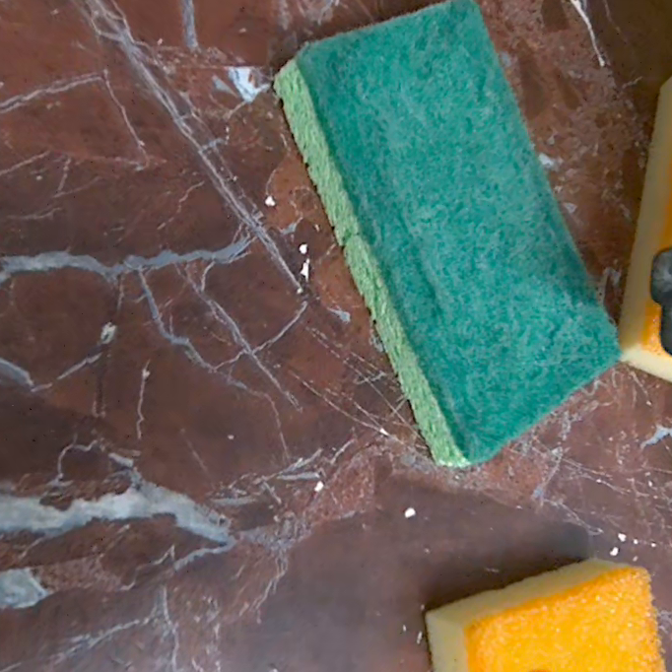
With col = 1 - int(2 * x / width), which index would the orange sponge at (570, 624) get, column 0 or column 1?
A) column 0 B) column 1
A)
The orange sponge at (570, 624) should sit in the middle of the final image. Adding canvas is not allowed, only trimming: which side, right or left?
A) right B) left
B)
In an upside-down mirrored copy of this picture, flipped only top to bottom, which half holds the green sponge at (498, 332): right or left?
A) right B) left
A)
